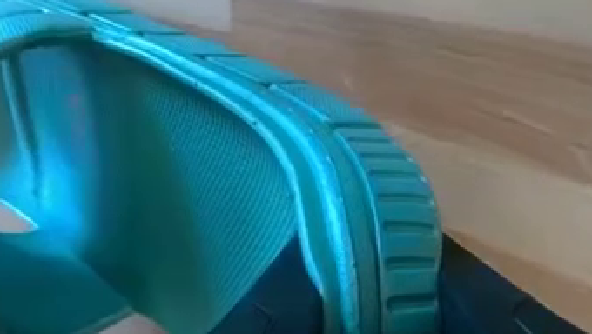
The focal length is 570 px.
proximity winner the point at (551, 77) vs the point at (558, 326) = The point at (558, 326)
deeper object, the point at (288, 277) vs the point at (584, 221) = The point at (584, 221)
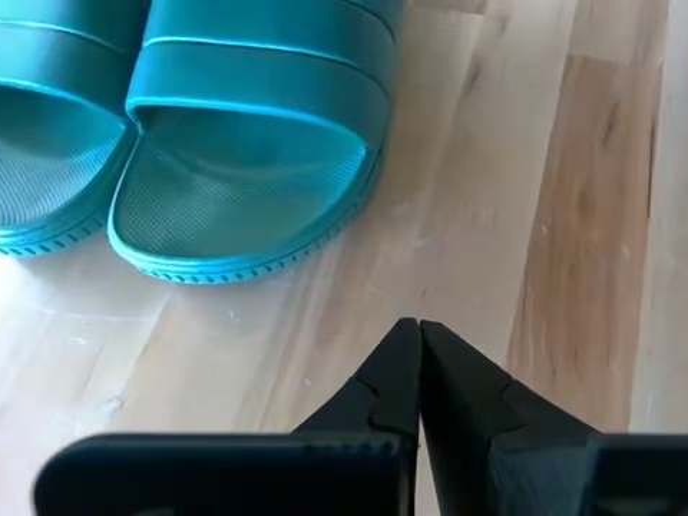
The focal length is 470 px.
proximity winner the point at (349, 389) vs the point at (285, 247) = The point at (349, 389)
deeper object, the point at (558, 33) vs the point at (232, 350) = The point at (558, 33)
